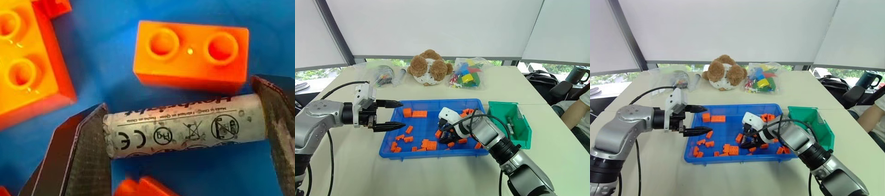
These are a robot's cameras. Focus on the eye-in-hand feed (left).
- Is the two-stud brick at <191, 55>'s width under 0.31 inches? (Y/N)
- N
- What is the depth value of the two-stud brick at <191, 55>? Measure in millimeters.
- 95 millimeters
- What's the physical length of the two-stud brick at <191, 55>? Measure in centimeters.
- 3.2 centimeters
